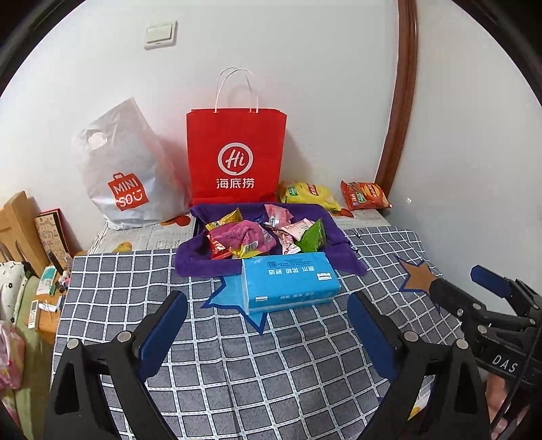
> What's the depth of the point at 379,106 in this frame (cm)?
Maybe 57 cm.
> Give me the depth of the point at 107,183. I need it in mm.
379 mm, roughly.
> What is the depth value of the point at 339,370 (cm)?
That's 25 cm.
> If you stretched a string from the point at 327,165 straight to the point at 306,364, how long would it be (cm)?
I'd say 62 cm.
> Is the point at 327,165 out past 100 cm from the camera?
No
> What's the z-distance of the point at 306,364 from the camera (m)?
Around 0.26 m.
